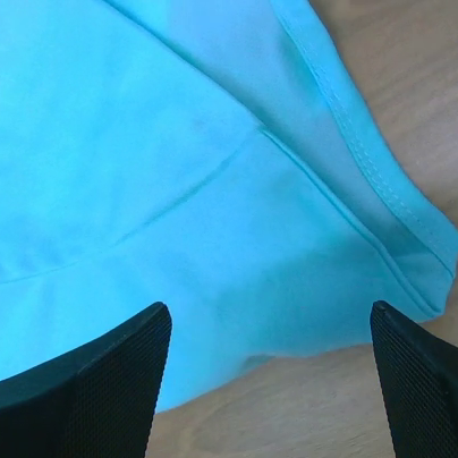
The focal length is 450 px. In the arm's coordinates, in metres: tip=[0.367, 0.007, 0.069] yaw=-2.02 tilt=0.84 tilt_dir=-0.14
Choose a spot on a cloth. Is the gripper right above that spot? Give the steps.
Cloth: pixel (137, 143)
Going straight down, the gripper lands at: (308, 289)
Offset right in the picture ≈ -0.083 m
Offset up in the picture ≈ 0.068 m
Picture right, in the arm's axes = (cos(yaw), sin(yaw)) = (cos(-2.02), sin(-2.02)) = (-0.434, -0.901)
Picture up, in the arm's axes = (-sin(yaw), cos(yaw)) = (0.901, -0.434)
Move = offset right * picture right + offset up * picture up = -0.083 * (-0.434, -0.901) + 0.068 * (0.901, -0.434) = (0.097, 0.045) m
New position = tip + move = (0.367, 0.007) + (0.097, 0.045) = (0.464, 0.052) m
Distance to move = sqrt(0.097^2 + 0.045^2) = 0.107 m
Lined up (within 0.02 m)? 0.107 >= 0.02, so no
